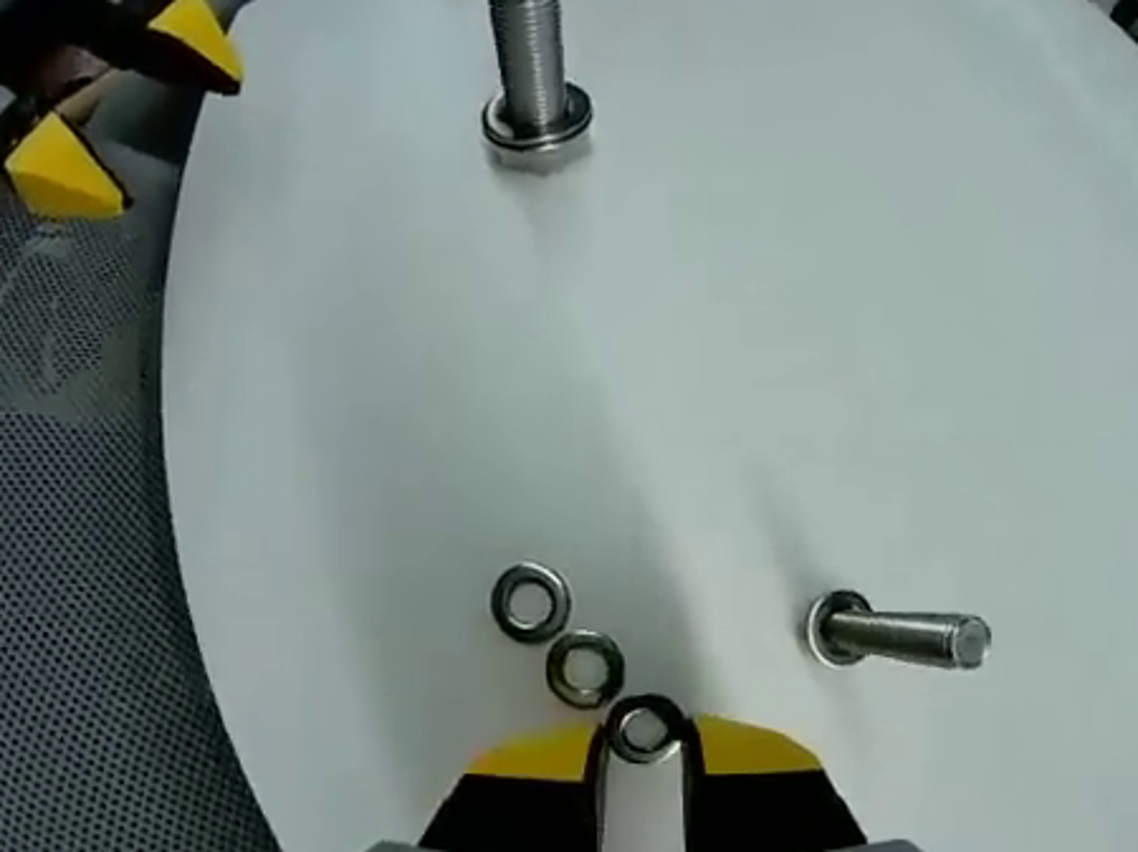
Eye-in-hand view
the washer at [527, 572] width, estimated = 2.0 centimeters
